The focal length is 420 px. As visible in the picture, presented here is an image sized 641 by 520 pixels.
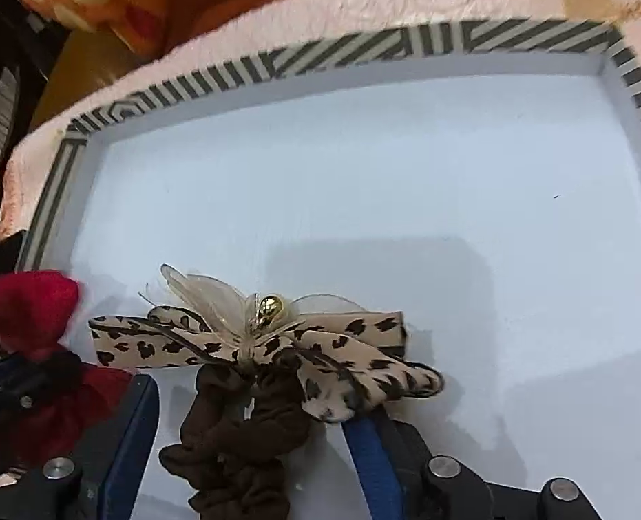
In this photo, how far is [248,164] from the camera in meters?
0.214

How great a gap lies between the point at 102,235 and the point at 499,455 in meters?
0.236

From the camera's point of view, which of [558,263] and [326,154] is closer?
[558,263]

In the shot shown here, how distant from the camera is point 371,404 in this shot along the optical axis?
0.100 metres

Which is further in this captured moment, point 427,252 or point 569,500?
point 427,252

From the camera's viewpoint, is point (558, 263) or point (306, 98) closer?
point (558, 263)

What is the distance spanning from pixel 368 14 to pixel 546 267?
15.8 centimetres

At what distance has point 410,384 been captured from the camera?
109 millimetres

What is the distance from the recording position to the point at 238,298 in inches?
7.08

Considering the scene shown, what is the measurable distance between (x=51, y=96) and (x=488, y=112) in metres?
0.409

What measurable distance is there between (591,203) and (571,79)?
0.072 m

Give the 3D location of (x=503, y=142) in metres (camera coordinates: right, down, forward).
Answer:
(0.085, -0.053, 0.177)

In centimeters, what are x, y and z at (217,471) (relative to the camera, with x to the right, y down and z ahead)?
(-3.5, 7.7, 13.7)

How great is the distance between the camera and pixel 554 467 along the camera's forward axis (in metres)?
0.123

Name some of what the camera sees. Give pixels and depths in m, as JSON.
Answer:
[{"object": "leopard-print bow scrunchie", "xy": [260, 361], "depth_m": 0.149}]

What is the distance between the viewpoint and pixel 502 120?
0.592 ft

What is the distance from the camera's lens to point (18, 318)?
0.149m

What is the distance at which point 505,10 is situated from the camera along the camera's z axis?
0.190 meters
